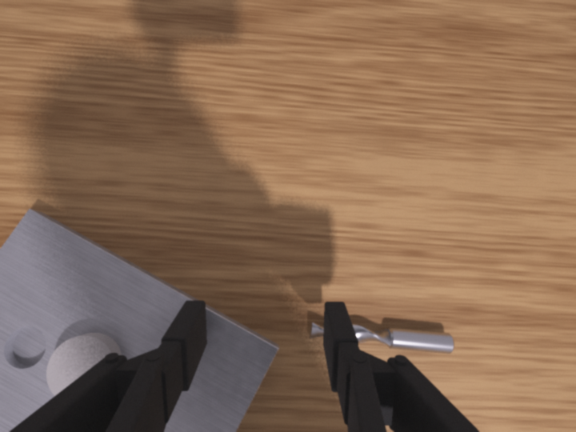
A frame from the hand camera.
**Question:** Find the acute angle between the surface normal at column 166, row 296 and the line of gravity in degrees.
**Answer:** approx. 0 deg

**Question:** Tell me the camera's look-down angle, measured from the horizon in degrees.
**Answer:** approx. 79 deg

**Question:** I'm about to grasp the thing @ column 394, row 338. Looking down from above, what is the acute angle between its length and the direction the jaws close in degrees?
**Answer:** approx. 5 deg

